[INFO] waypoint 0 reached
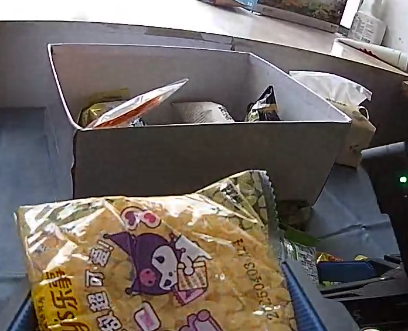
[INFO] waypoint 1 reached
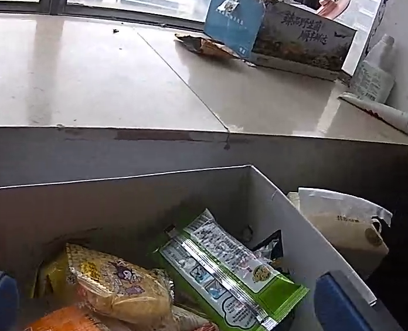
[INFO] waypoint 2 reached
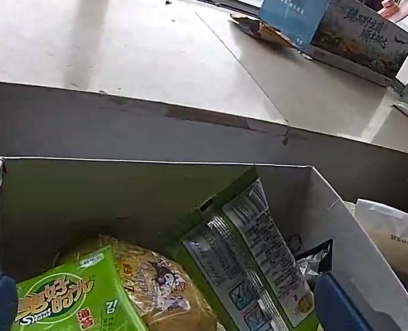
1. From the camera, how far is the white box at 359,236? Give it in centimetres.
About 29.8 cm.
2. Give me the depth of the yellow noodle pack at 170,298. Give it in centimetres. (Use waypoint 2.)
About 22.3 cm.
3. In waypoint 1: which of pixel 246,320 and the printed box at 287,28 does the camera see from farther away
The printed box at 287,28.
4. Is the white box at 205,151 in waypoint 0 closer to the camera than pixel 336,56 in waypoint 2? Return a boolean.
True
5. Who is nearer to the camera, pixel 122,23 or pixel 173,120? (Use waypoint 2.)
Pixel 173,120.
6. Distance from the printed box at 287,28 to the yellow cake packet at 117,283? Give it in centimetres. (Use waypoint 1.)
About 67.6 cm.
